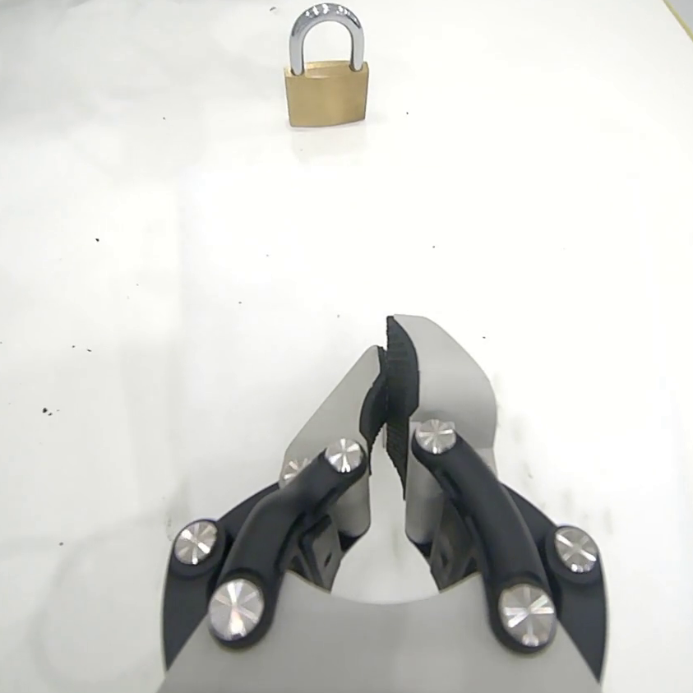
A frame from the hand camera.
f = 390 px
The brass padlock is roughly 1.6 inches across.
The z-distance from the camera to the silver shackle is 7.1 inches.
